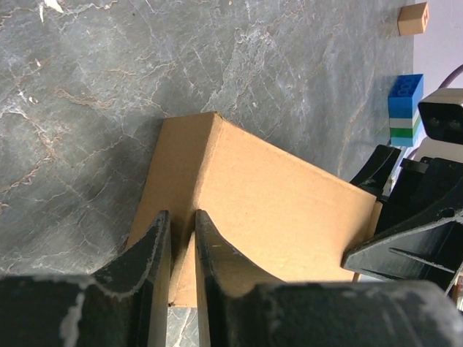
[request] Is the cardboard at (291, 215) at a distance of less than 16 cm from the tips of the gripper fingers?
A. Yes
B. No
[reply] A
